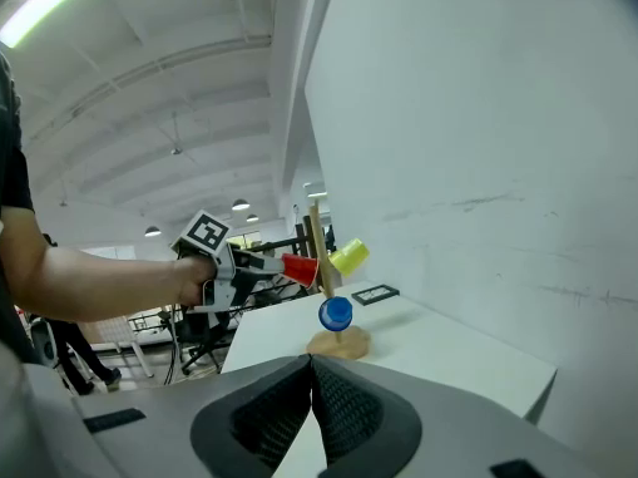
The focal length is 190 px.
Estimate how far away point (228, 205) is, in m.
4.95
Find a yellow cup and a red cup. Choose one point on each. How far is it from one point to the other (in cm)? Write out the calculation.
Yellow cup: pixel (346, 260), depth ~ 40.4 cm
Red cup: pixel (302, 269), depth ~ 40.1 cm
Difference across the image ~ 9.6 cm
Depth difference = 40.4 - 40.1 = 0.3 cm
Distance = sqrt(difference across the image**2 + depth difference**2) = sqrt(9.6**2 + 0.3**2) = 9.6 cm
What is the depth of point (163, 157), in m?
3.22
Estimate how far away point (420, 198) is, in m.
0.46
